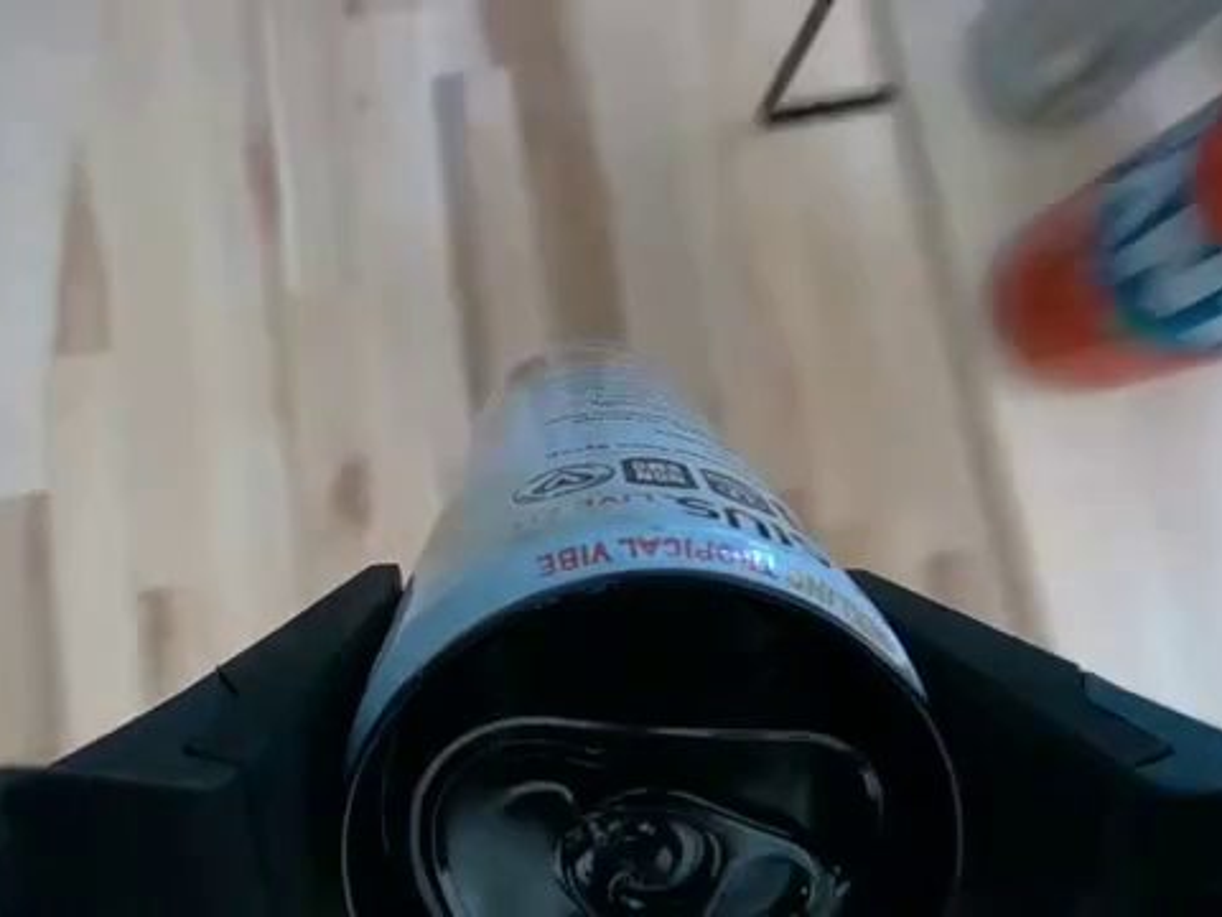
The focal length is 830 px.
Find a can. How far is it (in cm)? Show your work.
Position in the image: (642, 678)
Opposite edges: (393, 630), (889, 630)
Apparent size = 889 - 393 = 496 px
Real size ≈ 4.4 cm
Distance from the camera = focal length · real size / apparent size = 830 · 4.4 / 496 = 7.4 cm
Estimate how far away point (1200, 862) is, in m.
0.052
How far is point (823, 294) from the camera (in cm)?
44.3
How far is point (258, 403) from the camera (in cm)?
43.1
